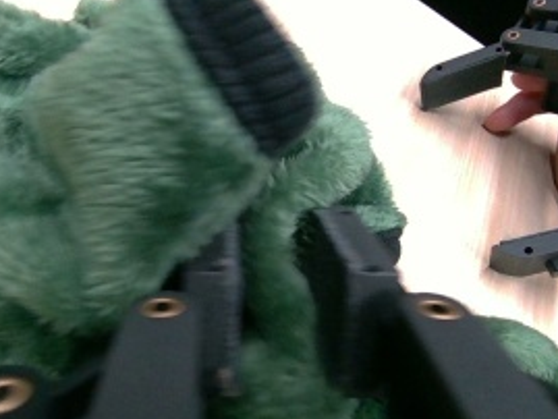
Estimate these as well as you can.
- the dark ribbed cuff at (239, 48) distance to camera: 0.08 meters
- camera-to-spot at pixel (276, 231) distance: 0.09 meters
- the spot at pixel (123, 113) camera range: 0.07 meters
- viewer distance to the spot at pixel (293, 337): 0.09 meters
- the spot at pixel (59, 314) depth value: 0.08 meters
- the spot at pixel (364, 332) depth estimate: 0.08 meters
